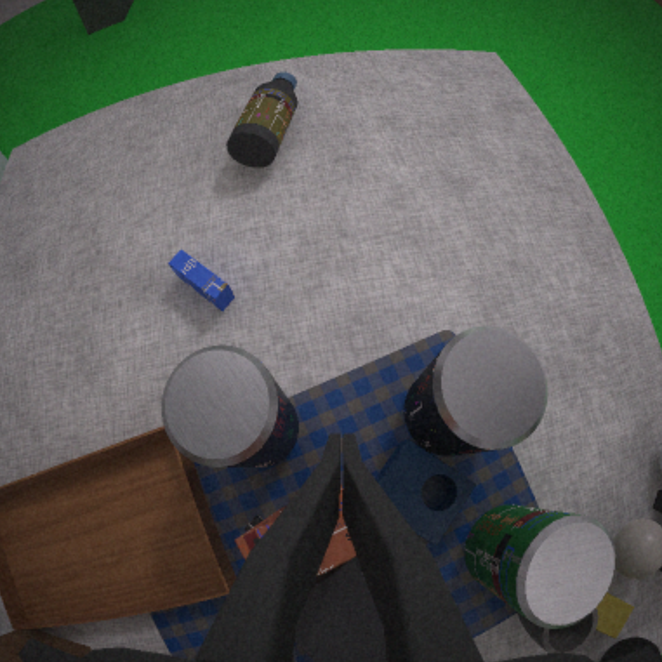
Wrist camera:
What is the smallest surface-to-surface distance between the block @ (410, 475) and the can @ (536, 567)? Around 1.1 inches
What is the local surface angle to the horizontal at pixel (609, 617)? Around 0°
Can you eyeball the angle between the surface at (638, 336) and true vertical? Around 90°
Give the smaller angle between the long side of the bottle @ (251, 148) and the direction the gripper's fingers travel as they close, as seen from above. Around 80°
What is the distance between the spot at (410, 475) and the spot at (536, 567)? Around 4.4 inches
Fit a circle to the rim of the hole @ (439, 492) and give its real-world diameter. Around 1.1 inches
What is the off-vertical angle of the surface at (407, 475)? Around 90°
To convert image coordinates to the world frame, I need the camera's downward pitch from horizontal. Around 71°
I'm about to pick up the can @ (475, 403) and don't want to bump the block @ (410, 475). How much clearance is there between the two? Around 0.2 inches
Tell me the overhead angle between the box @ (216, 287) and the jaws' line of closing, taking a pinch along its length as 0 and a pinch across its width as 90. Around 36°
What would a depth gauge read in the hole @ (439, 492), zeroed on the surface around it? Around 1.1 inches
